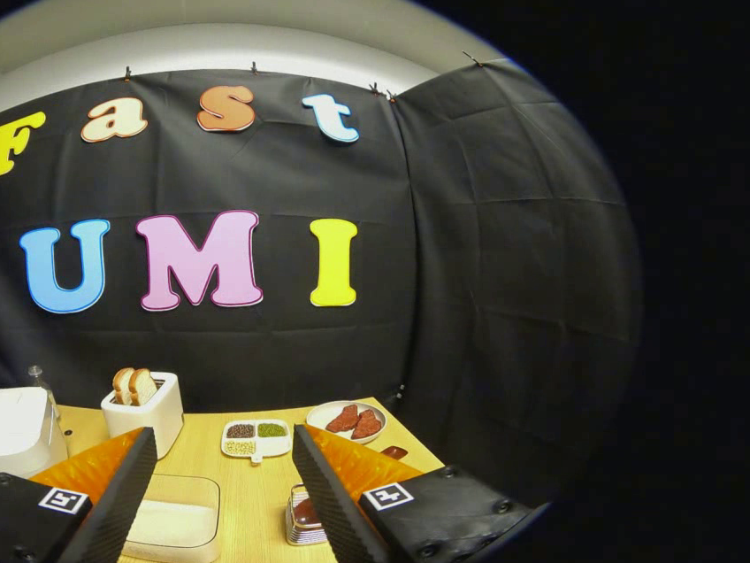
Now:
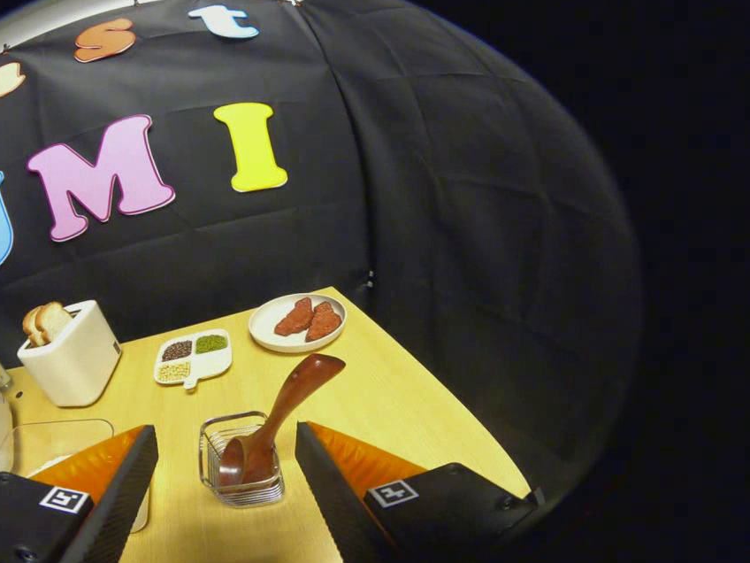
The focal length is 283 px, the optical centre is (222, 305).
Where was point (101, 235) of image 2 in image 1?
[187, 314]
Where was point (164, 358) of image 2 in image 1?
[229, 435]
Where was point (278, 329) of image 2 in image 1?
[329, 427]
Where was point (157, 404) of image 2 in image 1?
[224, 471]
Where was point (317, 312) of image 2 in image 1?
[363, 417]
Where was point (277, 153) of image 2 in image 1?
[352, 273]
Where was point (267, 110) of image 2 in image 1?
[353, 229]
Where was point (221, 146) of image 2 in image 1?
[309, 259]
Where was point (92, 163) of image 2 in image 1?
[198, 246]
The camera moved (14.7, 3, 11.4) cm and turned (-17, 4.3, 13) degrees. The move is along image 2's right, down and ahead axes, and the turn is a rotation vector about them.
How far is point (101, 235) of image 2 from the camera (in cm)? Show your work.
Match in image 1: (187, 314)
Lens distortion: too large to triangulate
Estimated depth ≈ 67.9 cm
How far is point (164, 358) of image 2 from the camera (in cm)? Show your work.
Match in image 1: (229, 435)
Lens distortion: too large to triangulate
Estimated depth ≈ 57.8 cm
